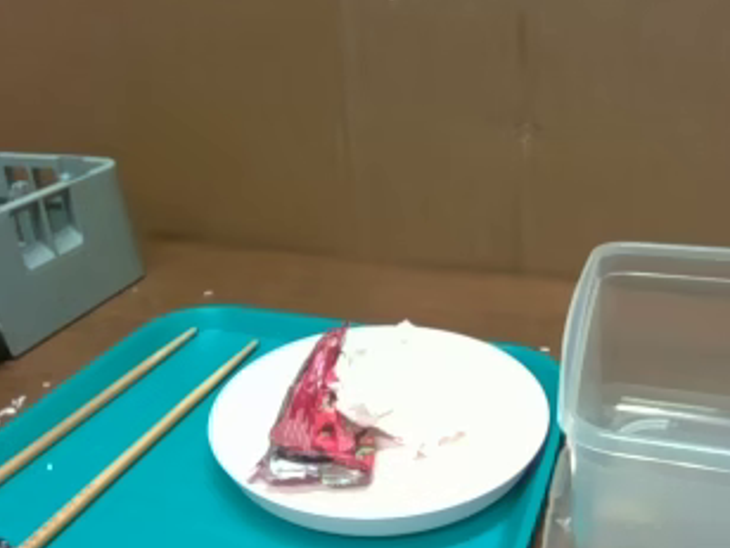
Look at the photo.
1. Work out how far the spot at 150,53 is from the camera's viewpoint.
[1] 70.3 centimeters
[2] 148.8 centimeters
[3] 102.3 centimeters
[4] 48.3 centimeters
1
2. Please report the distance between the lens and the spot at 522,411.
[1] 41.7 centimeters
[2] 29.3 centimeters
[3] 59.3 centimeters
1
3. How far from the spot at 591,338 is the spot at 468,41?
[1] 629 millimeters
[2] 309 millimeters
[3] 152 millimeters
2
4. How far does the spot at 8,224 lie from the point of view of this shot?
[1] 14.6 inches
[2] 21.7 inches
2
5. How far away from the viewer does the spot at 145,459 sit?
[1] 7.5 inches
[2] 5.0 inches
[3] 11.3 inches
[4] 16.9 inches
4
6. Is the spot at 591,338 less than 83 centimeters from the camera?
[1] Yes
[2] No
1
